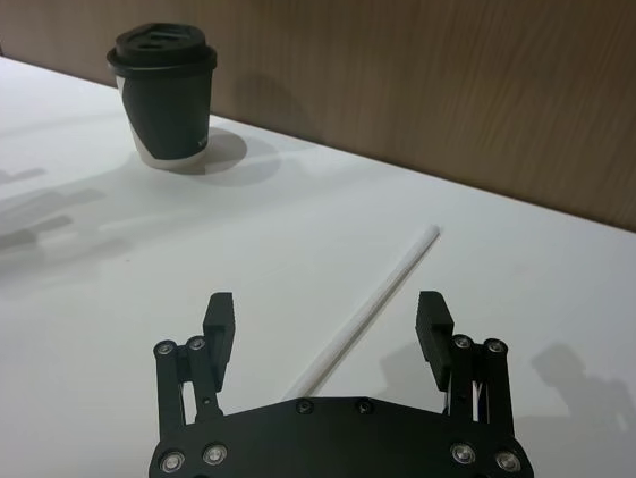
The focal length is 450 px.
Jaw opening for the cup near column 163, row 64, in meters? Around 0.074 meters
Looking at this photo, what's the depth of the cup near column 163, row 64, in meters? Around 0.338 meters
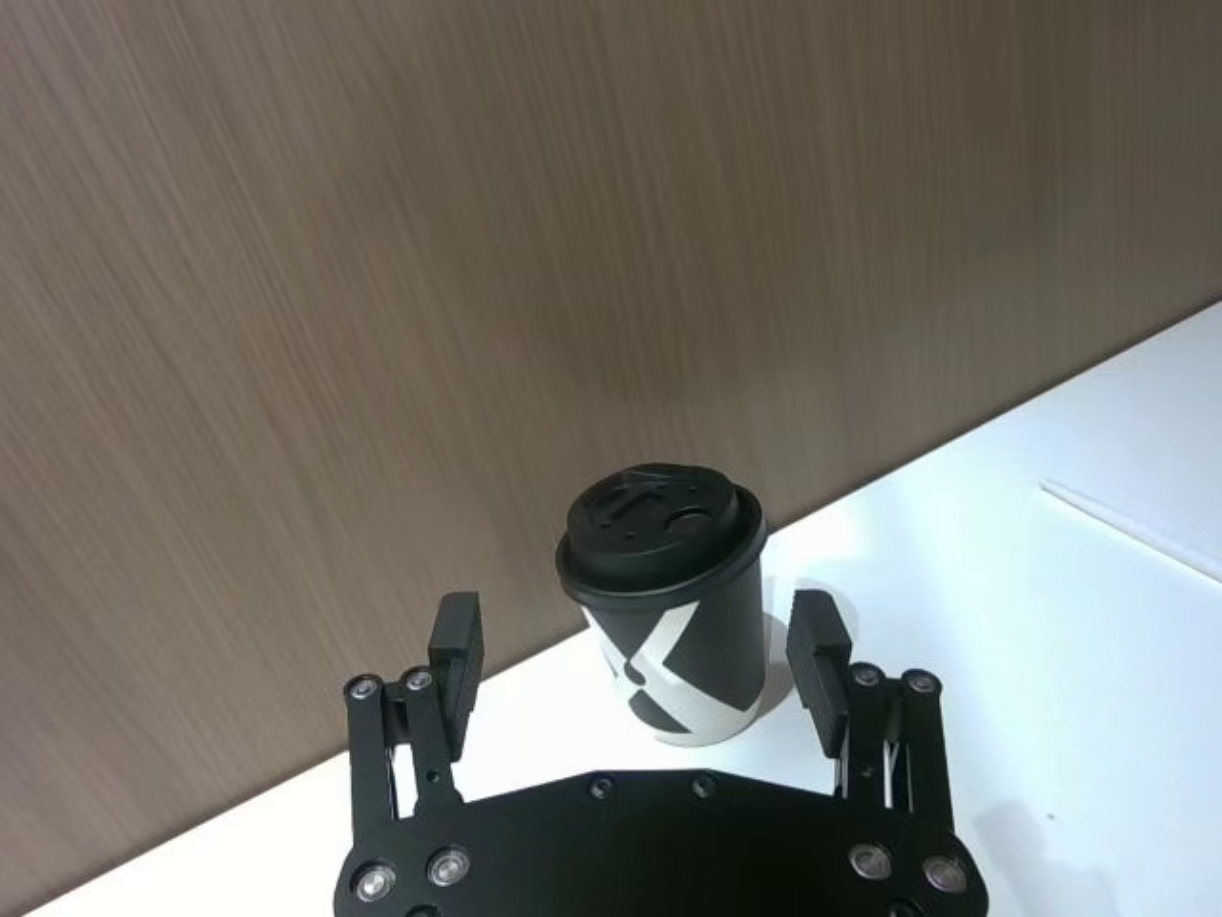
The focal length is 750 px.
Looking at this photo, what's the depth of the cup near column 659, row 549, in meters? Around 0.286 meters
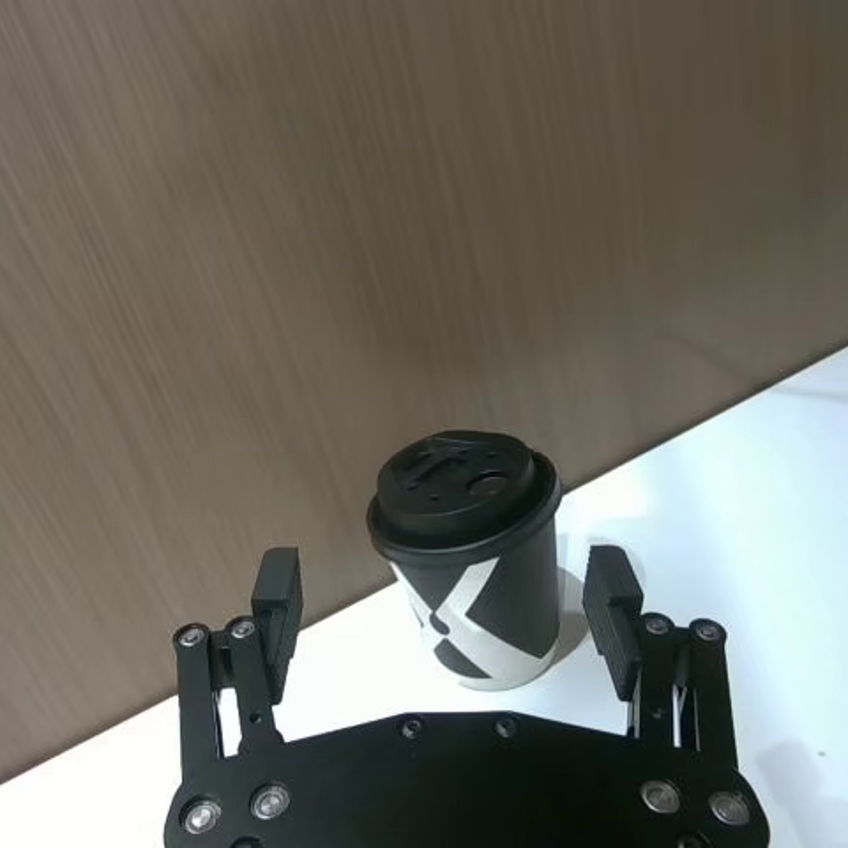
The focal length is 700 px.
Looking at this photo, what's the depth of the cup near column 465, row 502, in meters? Around 0.292 meters
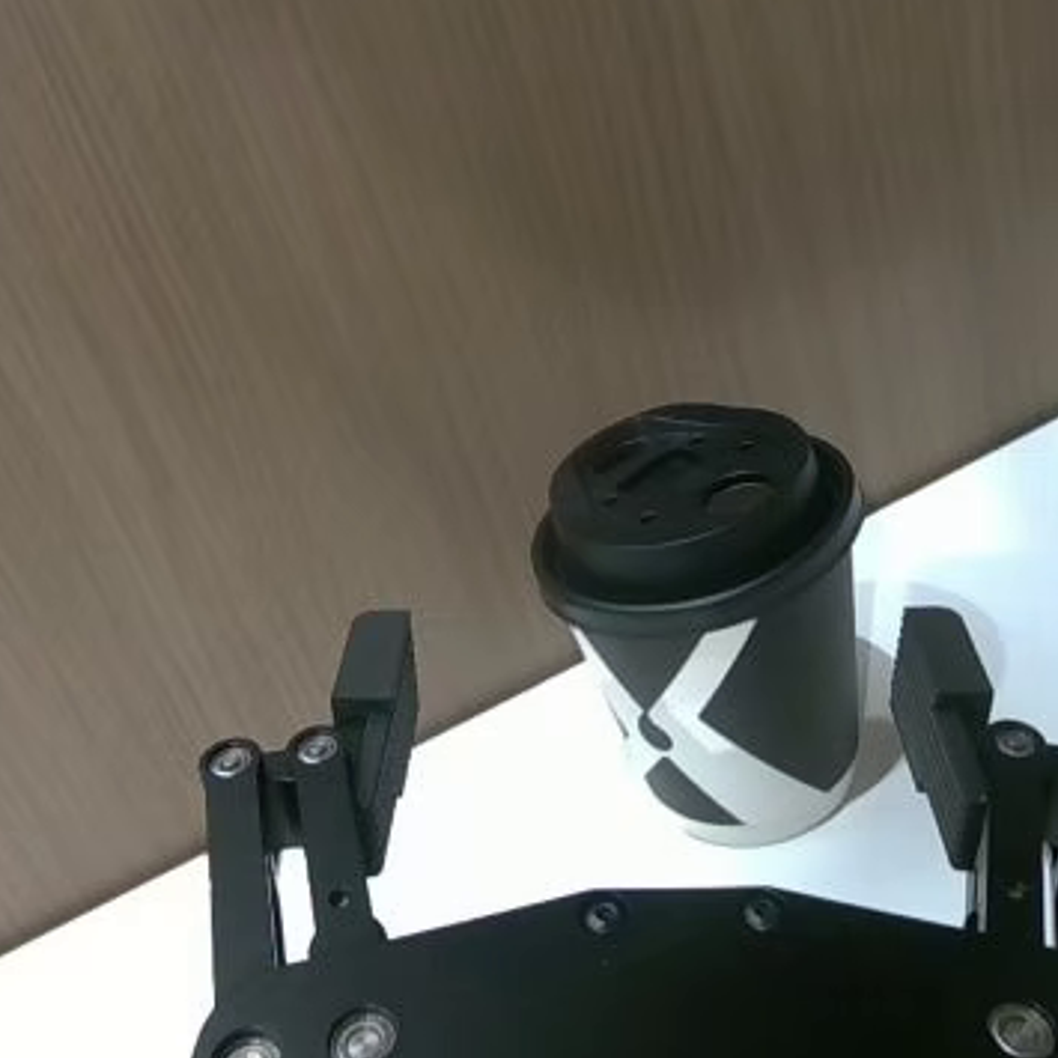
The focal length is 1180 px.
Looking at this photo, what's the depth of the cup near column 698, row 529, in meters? Around 0.288 meters
